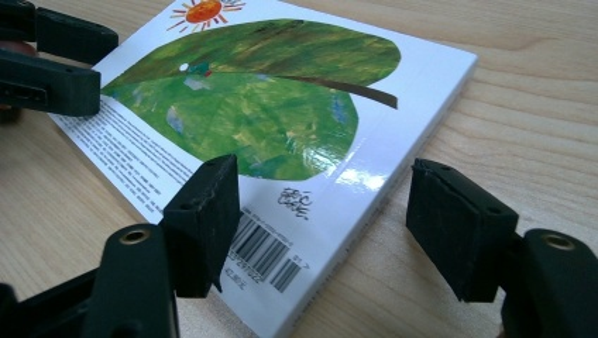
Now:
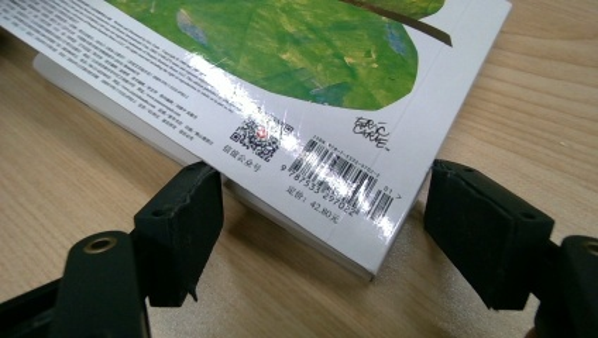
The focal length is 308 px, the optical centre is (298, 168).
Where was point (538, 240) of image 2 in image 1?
on the gripper
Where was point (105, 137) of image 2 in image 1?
hidden
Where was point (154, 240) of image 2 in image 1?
on the gripper
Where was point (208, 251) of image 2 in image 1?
on the gripper
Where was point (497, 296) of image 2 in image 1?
on the gripper
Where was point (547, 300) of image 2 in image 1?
on the gripper
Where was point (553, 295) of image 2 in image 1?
on the gripper
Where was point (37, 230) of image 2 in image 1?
out of view
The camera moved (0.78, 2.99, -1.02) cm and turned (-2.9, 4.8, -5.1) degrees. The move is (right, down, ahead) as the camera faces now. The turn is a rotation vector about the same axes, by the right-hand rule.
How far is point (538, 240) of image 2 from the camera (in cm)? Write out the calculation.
Same point in image 1: it moves with the camera, so can't triangulate
Depth by eye ≈ 6.0 cm
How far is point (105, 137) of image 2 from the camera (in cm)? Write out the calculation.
Same point in image 1: hidden, so can't triangulate
Depth by eye ≈ 13.2 cm
